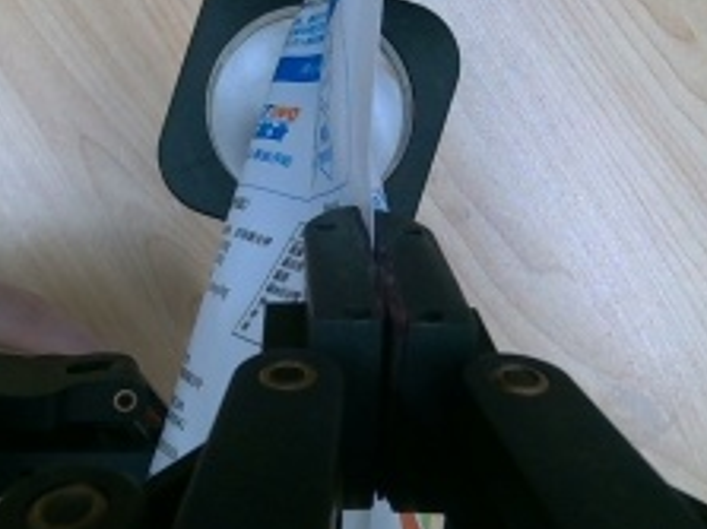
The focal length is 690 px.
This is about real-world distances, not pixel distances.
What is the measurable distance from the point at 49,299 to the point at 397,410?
21.2 centimetres

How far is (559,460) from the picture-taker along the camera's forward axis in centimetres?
6.3

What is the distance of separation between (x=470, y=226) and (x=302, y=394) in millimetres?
215

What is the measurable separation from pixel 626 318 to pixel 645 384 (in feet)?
0.094

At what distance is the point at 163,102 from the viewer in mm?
258

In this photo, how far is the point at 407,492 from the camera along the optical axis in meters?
0.086

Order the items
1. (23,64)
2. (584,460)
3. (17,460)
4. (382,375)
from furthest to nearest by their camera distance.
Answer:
(23,64) → (17,460) → (382,375) → (584,460)

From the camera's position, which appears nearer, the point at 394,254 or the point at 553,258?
the point at 394,254

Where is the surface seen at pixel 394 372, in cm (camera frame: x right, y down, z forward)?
(0.5, 1.3, 8.4)

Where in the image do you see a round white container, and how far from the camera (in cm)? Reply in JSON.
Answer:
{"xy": [242, 87], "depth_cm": 18.5}

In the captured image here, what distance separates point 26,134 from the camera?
0.828 feet

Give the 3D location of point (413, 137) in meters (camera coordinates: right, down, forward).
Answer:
(0.016, -0.035, 0.189)

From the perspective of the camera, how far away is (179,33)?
25.8 cm

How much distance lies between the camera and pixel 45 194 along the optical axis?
25.5cm

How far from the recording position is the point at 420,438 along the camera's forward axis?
84mm

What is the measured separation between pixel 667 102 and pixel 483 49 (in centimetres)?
7.9

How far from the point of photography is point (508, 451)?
0.064m

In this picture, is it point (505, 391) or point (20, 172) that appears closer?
point (505, 391)
